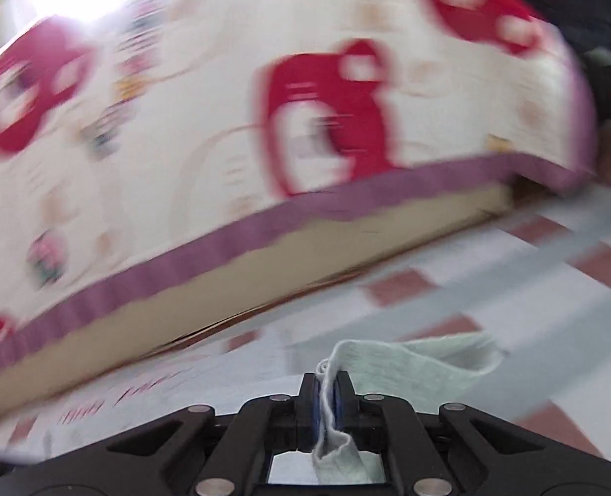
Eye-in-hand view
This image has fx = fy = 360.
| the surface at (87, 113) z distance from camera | 16.0 inches |
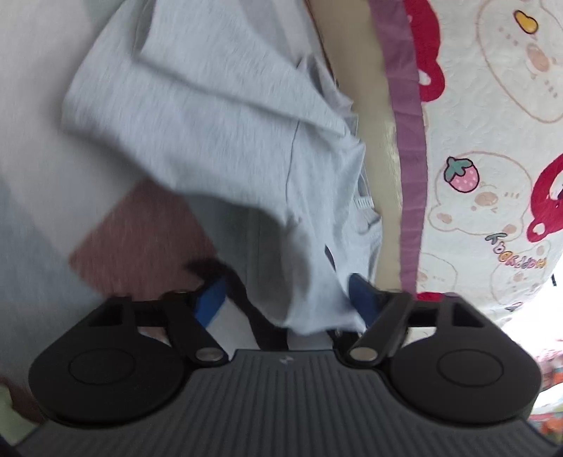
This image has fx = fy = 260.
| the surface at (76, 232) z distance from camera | 3.1 inches |
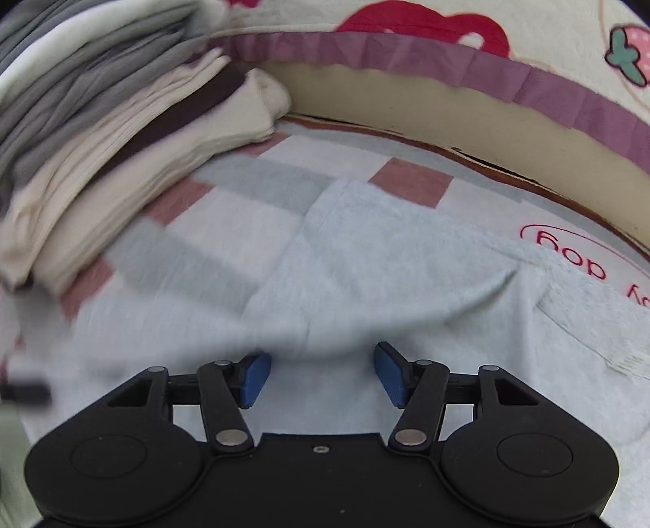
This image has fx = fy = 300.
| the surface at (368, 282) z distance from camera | 7.6 inches |
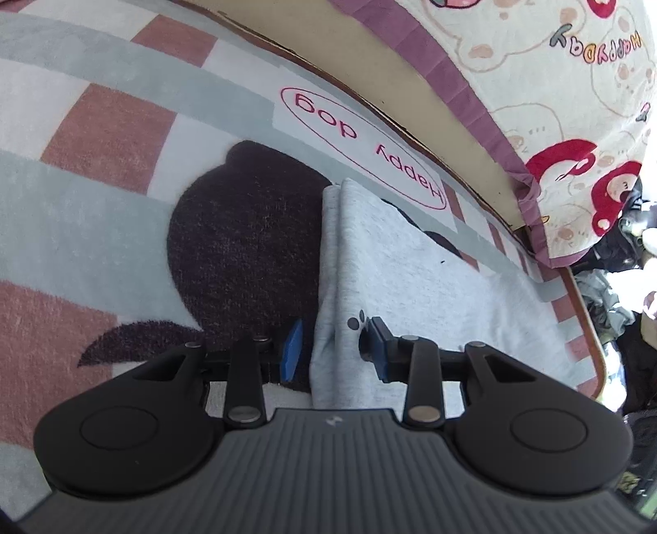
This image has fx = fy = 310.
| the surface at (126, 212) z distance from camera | 4.9 inches |
